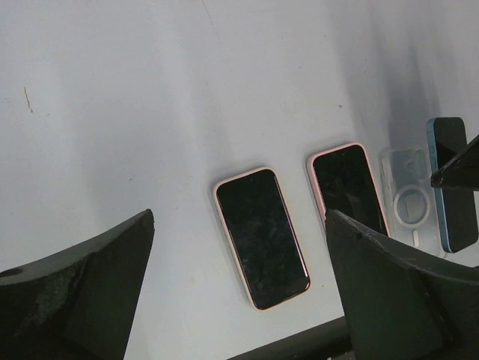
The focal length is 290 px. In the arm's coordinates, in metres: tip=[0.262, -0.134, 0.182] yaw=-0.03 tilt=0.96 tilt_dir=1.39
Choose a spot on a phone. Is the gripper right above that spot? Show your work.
Phone: at (453, 187)
Where the gripper would land: (208, 208)
Offset right in the picture ≈ 0.238 m
Offset up in the picture ≈ 0.019 m
Picture right, in the arm's axes = (cos(yaw), sin(yaw)) = (cos(-0.03), sin(-0.03)) = (1.000, -0.030)
Picture up, in the arm's axes = (-sin(yaw), cos(yaw)) = (0.030, 1.000)
Move = offset right × picture right + offset up × picture up = 0.238 × (1.000, -0.030) + 0.019 × (0.030, 1.000) = (0.239, 0.012) m
New position = tip + move = (0.262, -0.134) + (0.239, 0.012) = (0.501, -0.122) m
Length of the move = √(0.239² + 0.012²) = 0.239 m
Lined up (within 0.02 m)? 0.239 ≥ 0.02, so no
